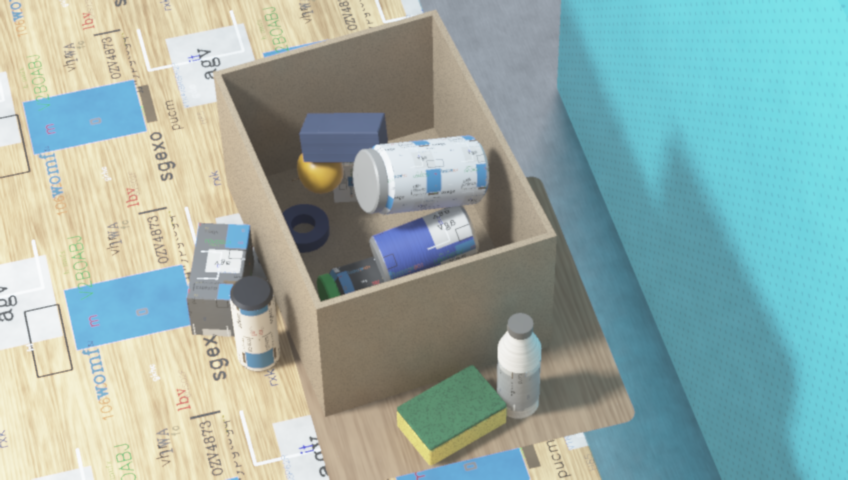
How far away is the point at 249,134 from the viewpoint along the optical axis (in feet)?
9.692

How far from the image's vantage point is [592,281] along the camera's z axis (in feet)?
12.553

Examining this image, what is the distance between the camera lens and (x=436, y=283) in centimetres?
266.6

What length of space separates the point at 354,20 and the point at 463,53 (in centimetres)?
96.2

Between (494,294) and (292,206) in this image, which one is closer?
(494,294)

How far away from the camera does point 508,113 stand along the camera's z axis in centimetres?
406.6

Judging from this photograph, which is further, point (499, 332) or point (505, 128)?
point (505, 128)

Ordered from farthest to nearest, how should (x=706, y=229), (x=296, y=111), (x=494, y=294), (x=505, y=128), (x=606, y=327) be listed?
(x=505, y=128) → (x=606, y=327) → (x=706, y=229) → (x=296, y=111) → (x=494, y=294)

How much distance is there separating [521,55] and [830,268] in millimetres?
1397

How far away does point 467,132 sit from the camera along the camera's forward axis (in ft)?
9.556

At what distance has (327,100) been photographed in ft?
9.711

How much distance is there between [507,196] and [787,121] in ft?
1.243

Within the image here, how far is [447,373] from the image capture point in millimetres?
2815

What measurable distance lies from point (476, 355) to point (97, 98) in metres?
0.692

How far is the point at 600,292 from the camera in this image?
12.505 ft

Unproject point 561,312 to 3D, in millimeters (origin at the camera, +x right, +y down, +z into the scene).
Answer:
(175, 92, 2885)

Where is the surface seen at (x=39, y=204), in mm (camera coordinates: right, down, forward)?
(-509, -47, 3009)
